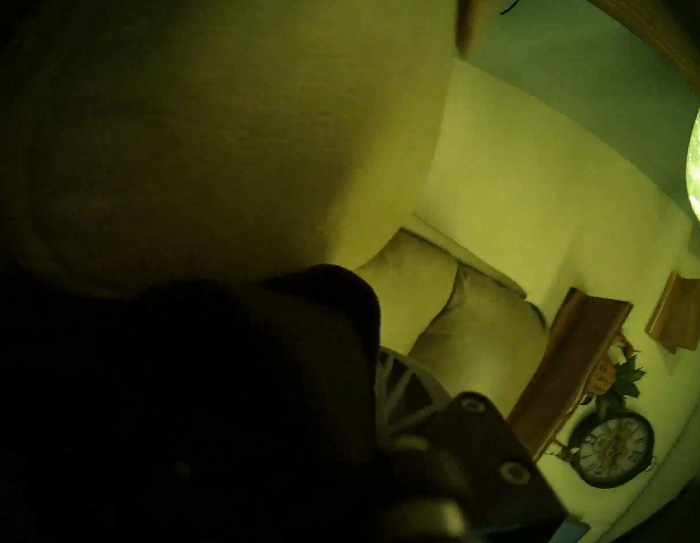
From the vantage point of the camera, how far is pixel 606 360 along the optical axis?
2.713ft

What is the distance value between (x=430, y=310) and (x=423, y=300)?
3.2cm

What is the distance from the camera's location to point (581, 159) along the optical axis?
0.965m

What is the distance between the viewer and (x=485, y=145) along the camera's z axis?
39.84 inches

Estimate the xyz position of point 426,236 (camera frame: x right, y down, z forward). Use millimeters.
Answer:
(148, -68, 543)

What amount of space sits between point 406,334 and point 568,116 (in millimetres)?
1149

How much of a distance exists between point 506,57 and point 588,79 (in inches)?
11.73

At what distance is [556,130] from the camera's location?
0.974 m

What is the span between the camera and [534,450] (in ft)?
2.606

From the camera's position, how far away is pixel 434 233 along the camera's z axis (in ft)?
1.819

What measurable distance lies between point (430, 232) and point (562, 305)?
0.813 m

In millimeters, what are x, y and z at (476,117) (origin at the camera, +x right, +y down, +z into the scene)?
(486, -592, 1014)

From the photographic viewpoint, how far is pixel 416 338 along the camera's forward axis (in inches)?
21.46

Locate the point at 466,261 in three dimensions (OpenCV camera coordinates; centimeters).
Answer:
(24.2, -2.0, 57.7)

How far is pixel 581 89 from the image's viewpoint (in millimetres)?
787

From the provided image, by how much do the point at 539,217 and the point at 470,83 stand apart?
59.4 centimetres

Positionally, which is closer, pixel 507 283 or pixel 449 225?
pixel 507 283

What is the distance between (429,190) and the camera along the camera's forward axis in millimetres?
1034

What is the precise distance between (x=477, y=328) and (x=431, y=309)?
10.1 cm

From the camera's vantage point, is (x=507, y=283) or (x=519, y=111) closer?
(x=507, y=283)

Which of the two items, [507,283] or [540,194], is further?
[540,194]
